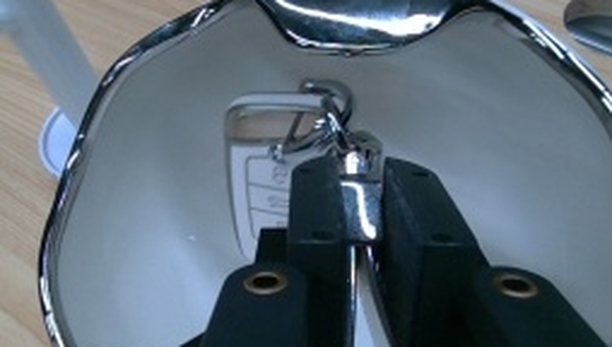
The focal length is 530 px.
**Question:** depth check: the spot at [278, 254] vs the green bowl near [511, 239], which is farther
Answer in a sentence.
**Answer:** I'd need a view that shows the green bowl, and this one doesn't.

